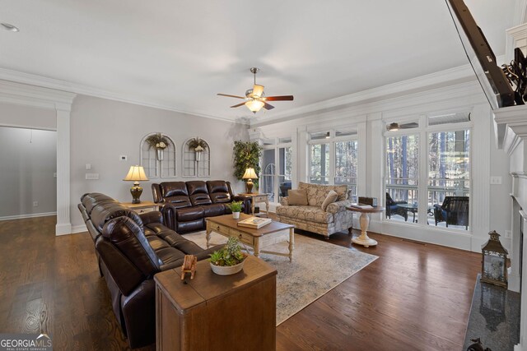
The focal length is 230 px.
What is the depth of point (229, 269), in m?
1.340
